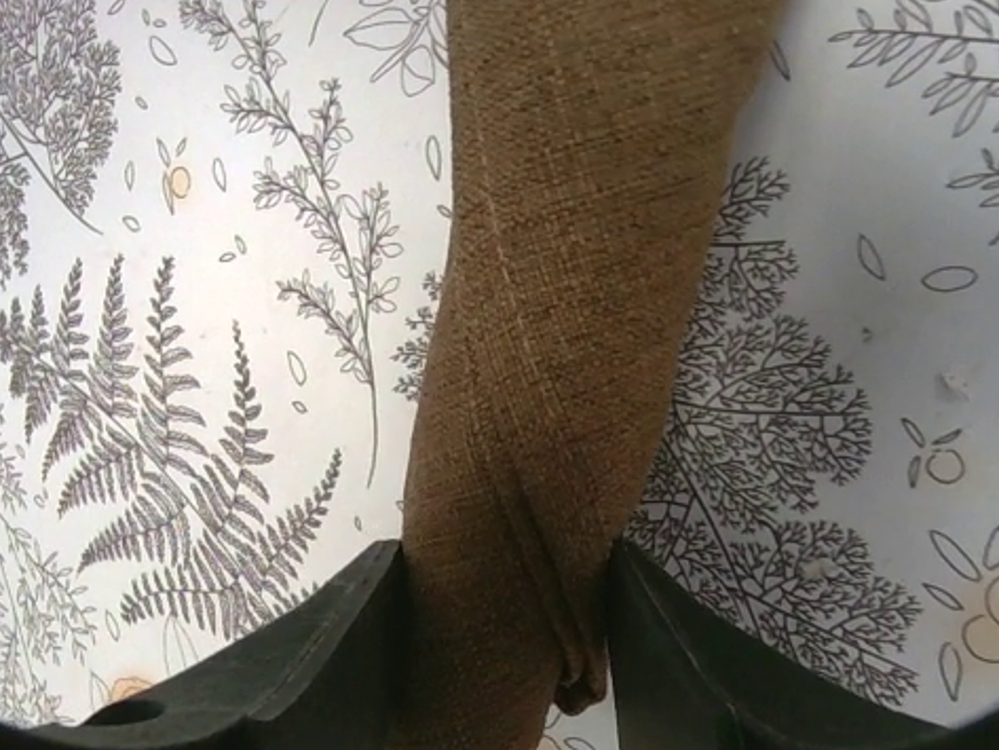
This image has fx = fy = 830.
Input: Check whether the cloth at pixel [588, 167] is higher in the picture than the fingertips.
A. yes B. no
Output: A
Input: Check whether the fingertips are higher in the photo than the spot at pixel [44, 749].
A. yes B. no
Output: A
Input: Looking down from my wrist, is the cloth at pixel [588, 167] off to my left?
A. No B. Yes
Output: A
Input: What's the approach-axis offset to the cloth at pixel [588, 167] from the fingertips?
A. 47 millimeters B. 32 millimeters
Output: B
